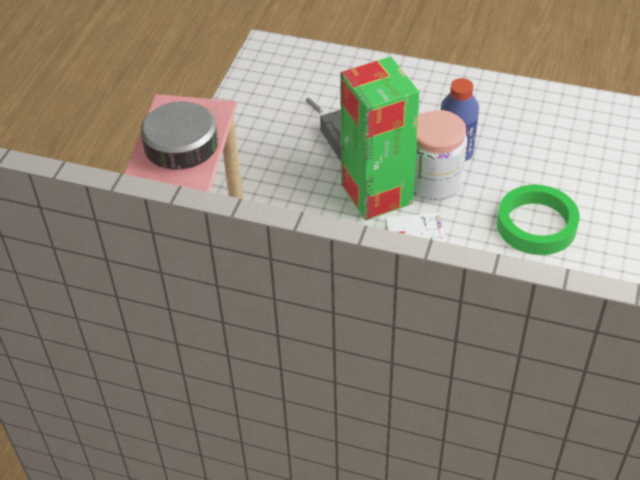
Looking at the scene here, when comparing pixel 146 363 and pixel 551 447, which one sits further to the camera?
pixel 146 363

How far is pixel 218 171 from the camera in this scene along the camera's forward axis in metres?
1.40

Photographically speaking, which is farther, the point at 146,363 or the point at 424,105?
the point at 424,105

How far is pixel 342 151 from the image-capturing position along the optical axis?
4.360 ft

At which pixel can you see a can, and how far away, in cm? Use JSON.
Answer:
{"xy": [179, 135], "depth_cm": 114.1}

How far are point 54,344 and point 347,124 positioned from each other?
19.27 inches

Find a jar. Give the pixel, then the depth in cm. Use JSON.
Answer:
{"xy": [439, 155], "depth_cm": 129.3}

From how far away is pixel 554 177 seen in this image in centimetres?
138.1

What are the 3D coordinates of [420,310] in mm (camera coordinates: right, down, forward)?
(73, 51, 749)

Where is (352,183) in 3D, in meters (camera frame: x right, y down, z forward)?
(0.042, -0.073, 1.334)

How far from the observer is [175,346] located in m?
0.89

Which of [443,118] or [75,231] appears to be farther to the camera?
[443,118]

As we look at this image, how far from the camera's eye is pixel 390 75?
1229mm

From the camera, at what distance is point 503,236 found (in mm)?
1306

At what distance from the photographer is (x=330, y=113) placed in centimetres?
143.5

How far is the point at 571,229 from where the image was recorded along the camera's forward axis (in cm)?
128.6

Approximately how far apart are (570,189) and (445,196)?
0.17 m

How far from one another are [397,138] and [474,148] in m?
0.20

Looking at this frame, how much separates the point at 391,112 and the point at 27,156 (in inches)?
21.03
